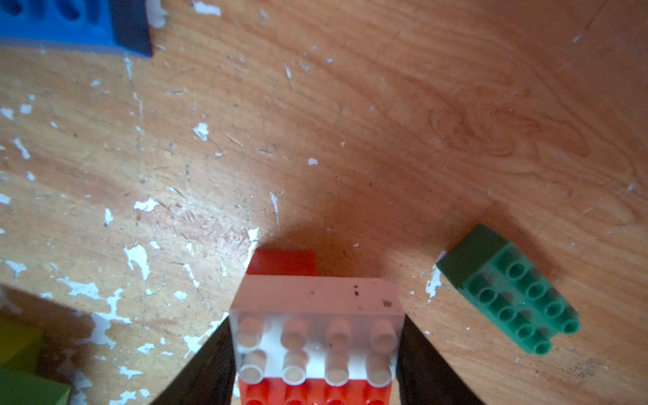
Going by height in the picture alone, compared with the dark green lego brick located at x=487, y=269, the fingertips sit lower.
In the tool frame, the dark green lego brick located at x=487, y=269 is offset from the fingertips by 7.9 cm to the right, 1.3 cm up and 1.9 cm forward.
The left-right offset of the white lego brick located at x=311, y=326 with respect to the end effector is 0.3 cm to the left.
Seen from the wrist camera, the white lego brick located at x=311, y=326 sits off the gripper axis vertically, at 1.4 cm up.
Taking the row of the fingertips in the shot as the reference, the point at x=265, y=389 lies below it.
